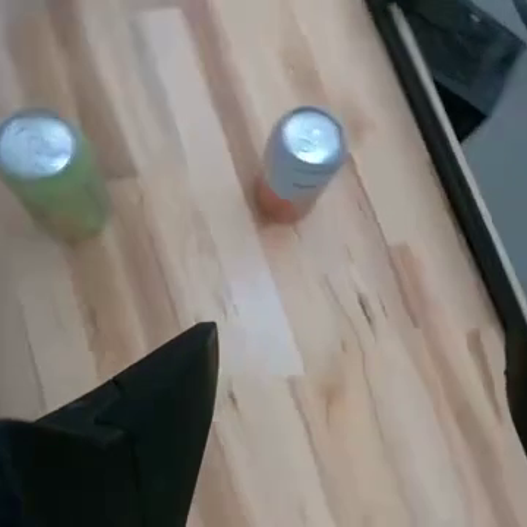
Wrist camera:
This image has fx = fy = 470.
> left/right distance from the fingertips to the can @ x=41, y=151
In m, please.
left by 0.204 m
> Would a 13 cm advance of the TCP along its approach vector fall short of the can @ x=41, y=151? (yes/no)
yes
